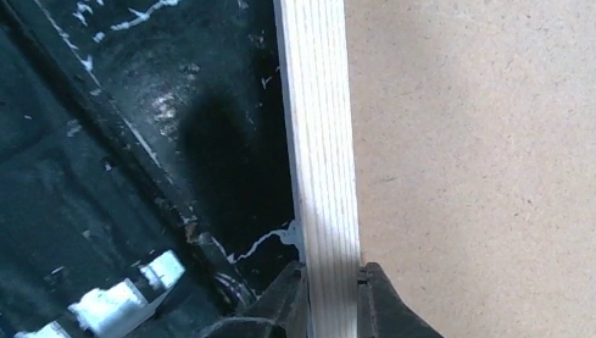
Input: Length of the straight line joining point (187,32) and point (488,72)?
[A] 40cm
[B] 9cm
[C] 19cm
Output: B
Input: I want to know how far point (344,138) is from point (174,302).
[A] 9cm
[B] 18cm
[C] 13cm
Output: A
Input: Where along the depth axis is point (187,32), counting from the camera?
[A] 7cm
[B] 11cm
[C] 16cm
[D] 4cm
Output: C
Input: Please compare point (344,138) and point (174,302) and say which is nearer to the camera.
[A] point (174,302)
[B] point (344,138)
Output: B
Input: What's the distance to point (249,98) from the camera position?
[A] 17cm
[B] 29cm
Output: A
Input: What's the range from the camera to point (155,226)?
[A] 18cm
[B] 29cm
Output: A
Input: If you stretched a string from point (249,98) straight to point (155,226), how long would it be?
[A] 5cm
[B] 3cm
Output: A
Input: Camera-to-point (179,269) range?
[A] 12cm
[B] 18cm
[C] 42cm
[D] 28cm
Output: B
